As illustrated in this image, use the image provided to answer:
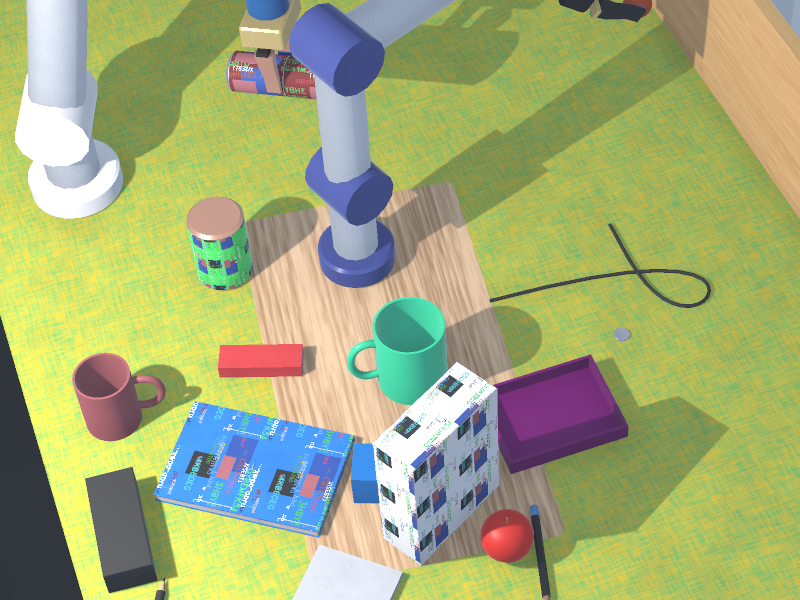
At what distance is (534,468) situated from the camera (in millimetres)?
2157

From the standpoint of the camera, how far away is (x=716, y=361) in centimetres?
224.3

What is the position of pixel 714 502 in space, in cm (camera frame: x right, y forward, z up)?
(37.1, 211.5, -23.9)

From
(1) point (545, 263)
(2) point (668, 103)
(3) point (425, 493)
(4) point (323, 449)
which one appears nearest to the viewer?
(3) point (425, 493)

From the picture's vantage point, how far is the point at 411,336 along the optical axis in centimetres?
225.6

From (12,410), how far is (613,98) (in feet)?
3.844

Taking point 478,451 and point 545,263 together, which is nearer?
point 478,451

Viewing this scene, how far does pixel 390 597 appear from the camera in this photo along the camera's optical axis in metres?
2.048

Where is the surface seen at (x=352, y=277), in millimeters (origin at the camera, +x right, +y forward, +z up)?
(-62, 2327, 29)

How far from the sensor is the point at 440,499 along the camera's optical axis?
79.72 inches

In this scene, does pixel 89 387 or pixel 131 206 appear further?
pixel 131 206

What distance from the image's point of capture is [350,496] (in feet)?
7.042

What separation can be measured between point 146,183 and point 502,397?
615mm

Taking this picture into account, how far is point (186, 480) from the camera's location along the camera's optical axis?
7.079ft

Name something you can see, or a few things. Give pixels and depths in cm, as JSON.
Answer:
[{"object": "box", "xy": [438, 462], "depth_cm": 196.7}]

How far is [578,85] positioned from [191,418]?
767 millimetres

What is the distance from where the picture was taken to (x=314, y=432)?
219.2cm

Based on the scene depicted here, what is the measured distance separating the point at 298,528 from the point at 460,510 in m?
0.193
